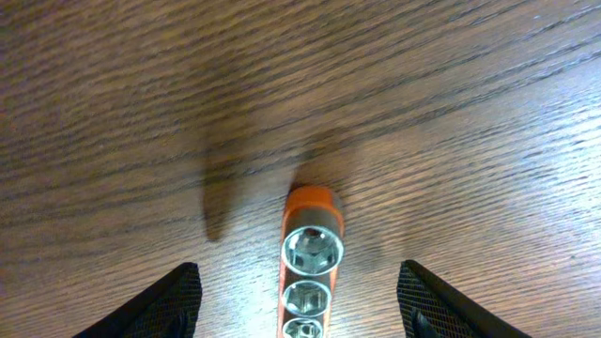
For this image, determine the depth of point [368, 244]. About 4 inches
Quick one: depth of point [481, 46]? About 3 inches
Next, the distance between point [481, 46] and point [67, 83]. About 5 inches
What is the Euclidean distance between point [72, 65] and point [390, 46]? About 4 inches
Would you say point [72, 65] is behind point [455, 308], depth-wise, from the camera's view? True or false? True
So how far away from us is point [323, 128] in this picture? About 3 inches
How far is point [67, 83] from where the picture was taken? About 3 inches
